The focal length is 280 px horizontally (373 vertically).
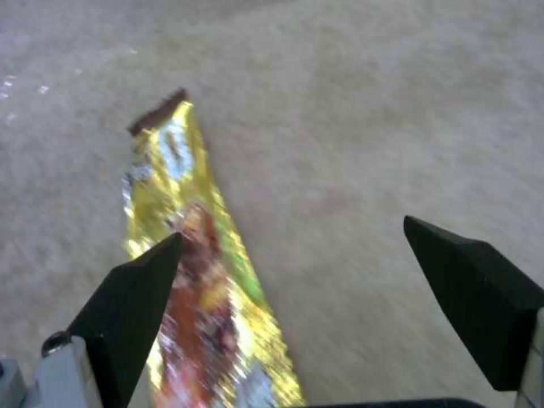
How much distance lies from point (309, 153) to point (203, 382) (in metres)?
0.14

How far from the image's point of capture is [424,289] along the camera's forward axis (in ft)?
0.62

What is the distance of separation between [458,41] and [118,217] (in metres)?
0.35

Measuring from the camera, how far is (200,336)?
0.16 meters

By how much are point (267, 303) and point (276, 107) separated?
127mm

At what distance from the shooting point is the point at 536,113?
259 mm

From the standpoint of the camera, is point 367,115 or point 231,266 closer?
point 231,266

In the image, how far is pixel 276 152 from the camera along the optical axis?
8.81 inches

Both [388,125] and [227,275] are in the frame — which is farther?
[388,125]

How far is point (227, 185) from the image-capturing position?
209 millimetres

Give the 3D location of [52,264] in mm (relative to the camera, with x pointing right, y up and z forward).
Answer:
(-141, -31, 179)

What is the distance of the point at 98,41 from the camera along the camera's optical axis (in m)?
0.26

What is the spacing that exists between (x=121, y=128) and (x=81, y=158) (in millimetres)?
33

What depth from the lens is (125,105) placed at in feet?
0.76

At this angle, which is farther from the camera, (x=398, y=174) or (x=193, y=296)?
(x=398, y=174)

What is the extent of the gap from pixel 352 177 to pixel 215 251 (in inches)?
4.50

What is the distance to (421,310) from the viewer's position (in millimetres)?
184

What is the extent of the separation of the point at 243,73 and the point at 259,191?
0.312 feet

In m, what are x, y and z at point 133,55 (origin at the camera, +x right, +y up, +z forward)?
(-0.126, 0.100, 0.254)

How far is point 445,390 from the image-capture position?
6.52 inches

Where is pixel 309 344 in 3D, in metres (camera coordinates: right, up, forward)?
(0.023, -0.066, 0.171)
